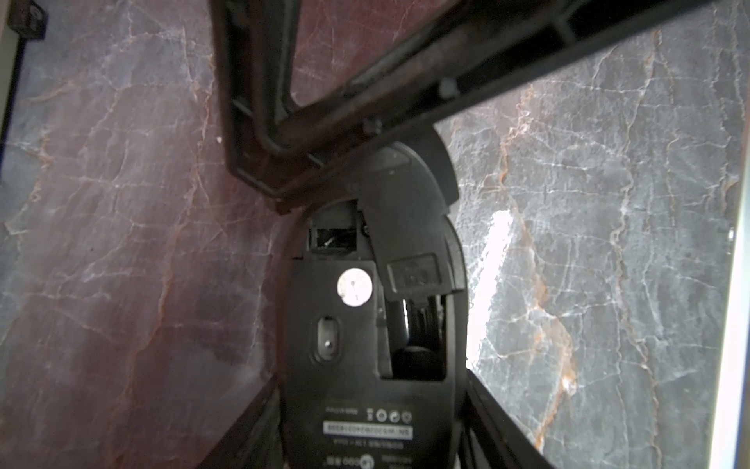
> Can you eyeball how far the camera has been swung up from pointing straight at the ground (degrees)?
9
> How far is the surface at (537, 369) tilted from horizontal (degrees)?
0
